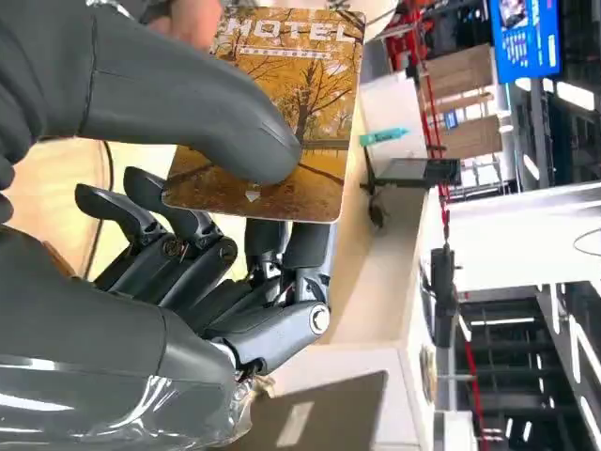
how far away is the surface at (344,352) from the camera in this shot Estimated at 66.7 centimeters.
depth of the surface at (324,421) Depth: 44.9 centimeters.
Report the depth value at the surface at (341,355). 66.9 centimeters, roughly.
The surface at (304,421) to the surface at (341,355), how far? Close to 21.0 centimeters.
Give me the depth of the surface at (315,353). 68.1 centimeters, roughly.
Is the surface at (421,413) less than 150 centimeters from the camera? yep
